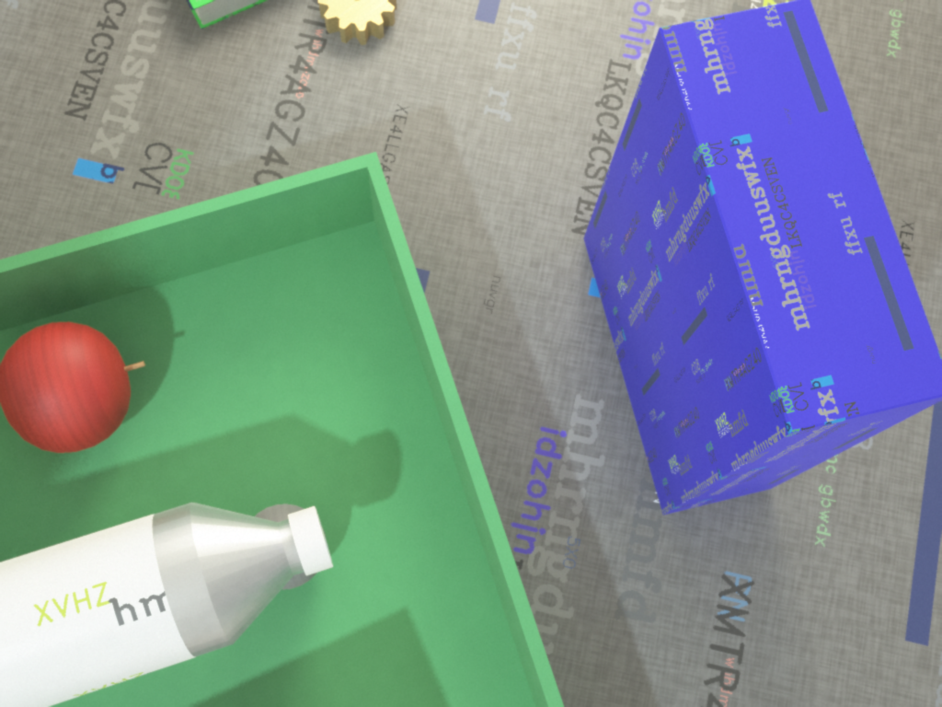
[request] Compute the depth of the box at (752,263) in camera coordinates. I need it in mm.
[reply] 404 millimetres.
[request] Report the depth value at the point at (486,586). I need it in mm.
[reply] 584 millimetres.
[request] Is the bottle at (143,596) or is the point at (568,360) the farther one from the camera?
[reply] The point at (568,360).
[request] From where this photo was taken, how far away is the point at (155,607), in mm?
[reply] 484 millimetres.
